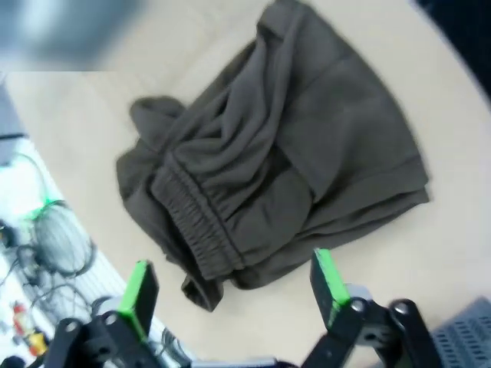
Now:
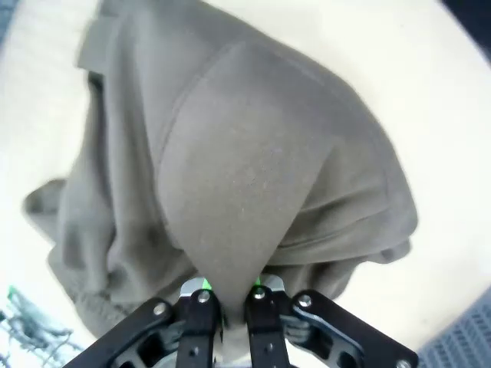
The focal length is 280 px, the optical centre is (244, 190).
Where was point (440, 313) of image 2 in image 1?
[430, 308]
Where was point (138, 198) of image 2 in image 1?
[247, 101]
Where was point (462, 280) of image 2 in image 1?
[452, 277]
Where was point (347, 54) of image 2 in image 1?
[386, 69]
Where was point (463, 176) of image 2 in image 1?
[459, 176]
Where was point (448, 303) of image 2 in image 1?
[438, 299]
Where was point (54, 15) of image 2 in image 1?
out of view
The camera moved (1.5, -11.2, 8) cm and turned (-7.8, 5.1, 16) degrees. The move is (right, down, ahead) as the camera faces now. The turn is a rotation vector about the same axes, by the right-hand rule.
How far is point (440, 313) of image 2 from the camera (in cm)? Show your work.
Match in image 1: (430, 308)
Lens distortion: too large to triangulate
Estimated depth ≈ 27.9 cm
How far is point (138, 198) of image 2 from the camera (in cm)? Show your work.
Match in image 1: (247, 101)
Lens distortion: too large to triangulate
Estimated depth ≈ 15.0 cm
